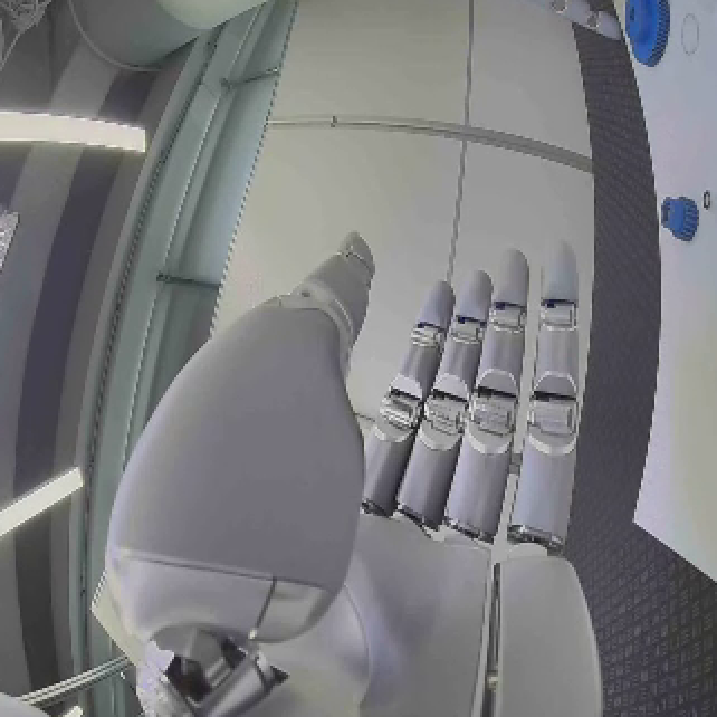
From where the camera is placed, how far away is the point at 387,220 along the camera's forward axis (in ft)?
3.381

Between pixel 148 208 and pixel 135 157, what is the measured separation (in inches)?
11.32

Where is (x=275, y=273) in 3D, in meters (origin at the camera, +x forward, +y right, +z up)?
(1.188, -0.334, 0.276)

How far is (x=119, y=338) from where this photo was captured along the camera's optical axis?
51.77 inches

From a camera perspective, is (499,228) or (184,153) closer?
(499,228)

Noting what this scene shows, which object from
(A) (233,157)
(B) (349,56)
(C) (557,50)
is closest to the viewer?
(C) (557,50)

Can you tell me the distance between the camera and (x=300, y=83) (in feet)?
4.135

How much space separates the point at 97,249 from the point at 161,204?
445 mm

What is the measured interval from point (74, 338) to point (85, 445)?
49.5 centimetres

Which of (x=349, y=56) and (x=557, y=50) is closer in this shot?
(x=557, y=50)

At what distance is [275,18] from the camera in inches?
64.29

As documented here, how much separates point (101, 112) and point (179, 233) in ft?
3.046

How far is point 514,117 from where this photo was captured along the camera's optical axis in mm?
892

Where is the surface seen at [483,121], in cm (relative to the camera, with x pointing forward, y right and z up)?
(92.5, 46.5, 67.2)

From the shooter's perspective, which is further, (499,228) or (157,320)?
(157,320)

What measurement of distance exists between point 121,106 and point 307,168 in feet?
4.943

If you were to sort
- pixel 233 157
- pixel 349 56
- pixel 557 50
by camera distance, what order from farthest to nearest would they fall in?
pixel 233 157 → pixel 349 56 → pixel 557 50

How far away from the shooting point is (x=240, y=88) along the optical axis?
1617 millimetres

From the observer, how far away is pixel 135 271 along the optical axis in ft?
4.403

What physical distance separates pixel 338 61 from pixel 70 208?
1.608m

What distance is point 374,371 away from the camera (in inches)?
39.39

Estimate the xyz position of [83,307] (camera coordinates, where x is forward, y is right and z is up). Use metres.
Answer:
(1.258, -1.527, 0.212)

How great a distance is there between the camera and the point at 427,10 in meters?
1.043
